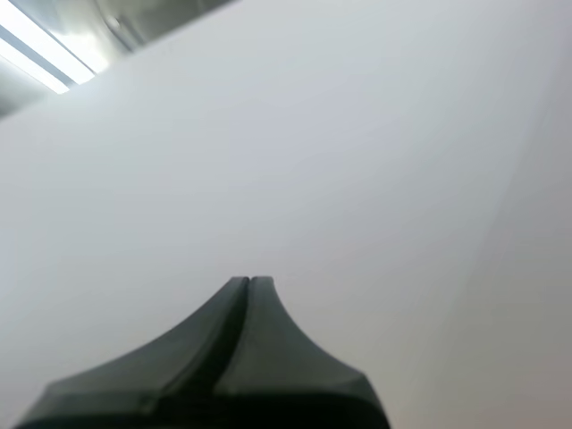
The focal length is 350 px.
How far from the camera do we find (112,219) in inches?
20.92

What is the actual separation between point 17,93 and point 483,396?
260.1 centimetres

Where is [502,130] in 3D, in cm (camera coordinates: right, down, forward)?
(29.9, -11.8, 48.9)

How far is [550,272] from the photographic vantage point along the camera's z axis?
1.518 ft

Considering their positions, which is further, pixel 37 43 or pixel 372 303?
pixel 37 43

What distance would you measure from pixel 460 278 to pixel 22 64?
2355mm

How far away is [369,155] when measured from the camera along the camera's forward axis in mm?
503

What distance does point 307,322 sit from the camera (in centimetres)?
48.5

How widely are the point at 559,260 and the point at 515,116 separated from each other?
0.21 meters

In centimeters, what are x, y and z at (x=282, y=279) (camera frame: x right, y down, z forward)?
(-1.3, 9.4, 49.4)

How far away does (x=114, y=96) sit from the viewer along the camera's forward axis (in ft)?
1.84

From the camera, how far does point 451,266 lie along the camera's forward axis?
1.559 ft

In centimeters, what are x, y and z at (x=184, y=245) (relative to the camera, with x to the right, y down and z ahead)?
(-15.9, 4.7, 51.4)

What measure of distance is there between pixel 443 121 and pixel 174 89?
0.41 meters

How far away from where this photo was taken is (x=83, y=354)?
0.51m

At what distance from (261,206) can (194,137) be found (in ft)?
0.50

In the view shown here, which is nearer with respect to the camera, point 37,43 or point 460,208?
point 460,208

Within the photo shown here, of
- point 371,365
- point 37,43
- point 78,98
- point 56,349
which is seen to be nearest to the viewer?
point 371,365

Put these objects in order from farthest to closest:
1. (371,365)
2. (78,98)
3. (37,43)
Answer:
1. (37,43)
2. (78,98)
3. (371,365)

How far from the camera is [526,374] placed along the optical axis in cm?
45.0

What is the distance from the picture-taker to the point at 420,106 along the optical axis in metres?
0.50

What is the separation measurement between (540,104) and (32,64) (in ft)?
7.66

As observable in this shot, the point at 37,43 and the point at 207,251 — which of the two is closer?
the point at 207,251
